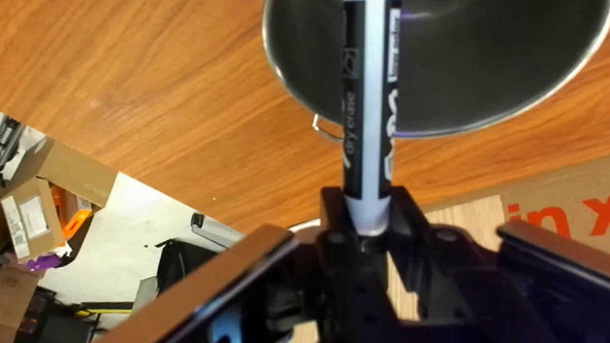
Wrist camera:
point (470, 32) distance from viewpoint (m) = 0.19
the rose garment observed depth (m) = Rose garment not found
